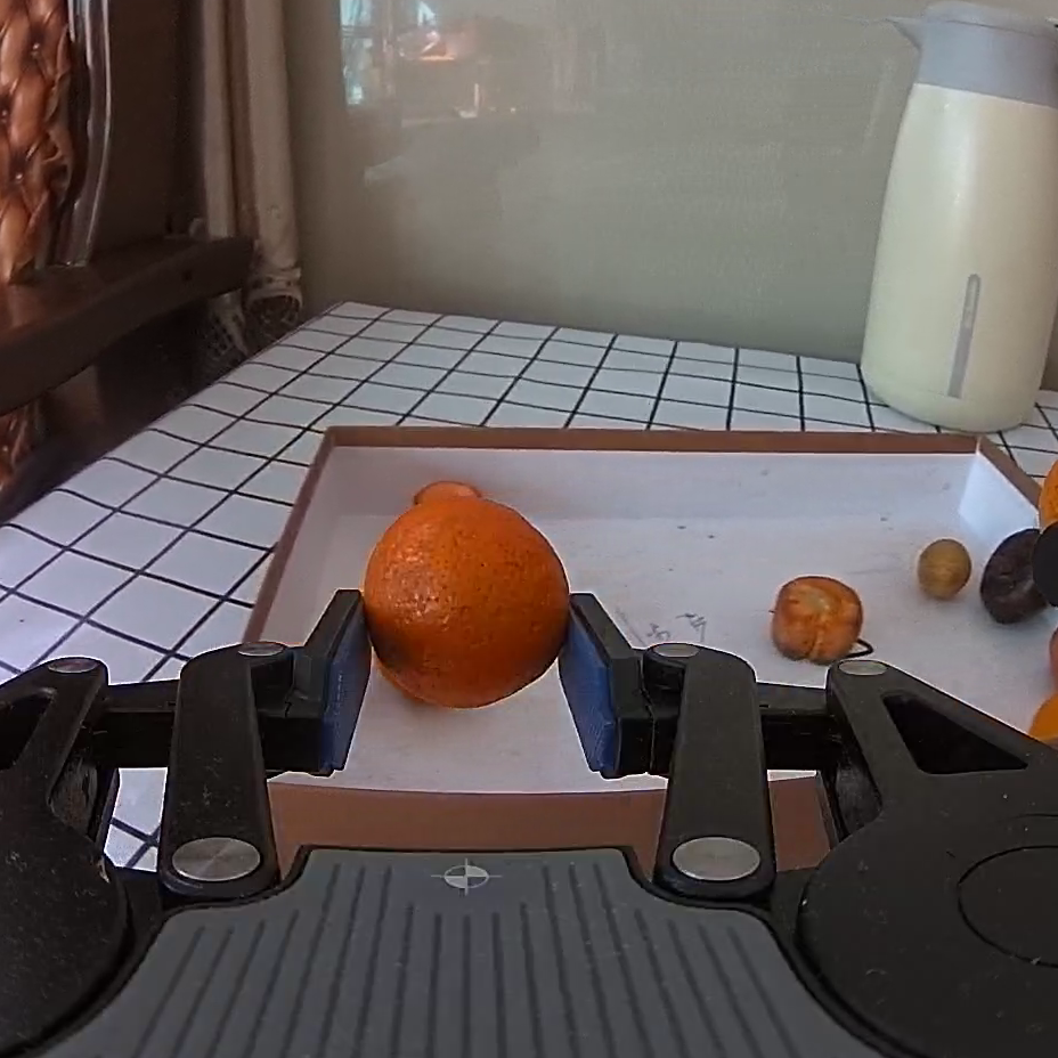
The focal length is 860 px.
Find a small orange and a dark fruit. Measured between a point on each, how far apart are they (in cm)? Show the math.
Small orange: pixel (464, 589), depth: about 13.7 cm
Dark fruit: pixel (1009, 589), depth: about 30.5 cm
Offset across the image: about 23.7 cm
Depth offset = 30.5 - 13.7 = 16.8 cm
Straight-line distance = sqrt(offset across the image^2 + depth offset^2) = sqrt(23.7^2 + 16.8^2) = 29.1 cm
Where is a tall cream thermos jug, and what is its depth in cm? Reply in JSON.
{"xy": [977, 188], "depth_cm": 44.4}
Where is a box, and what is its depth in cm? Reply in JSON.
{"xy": [685, 534], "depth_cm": 39.2}
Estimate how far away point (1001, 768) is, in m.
0.069
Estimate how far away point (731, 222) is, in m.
0.644
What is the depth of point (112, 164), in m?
0.600
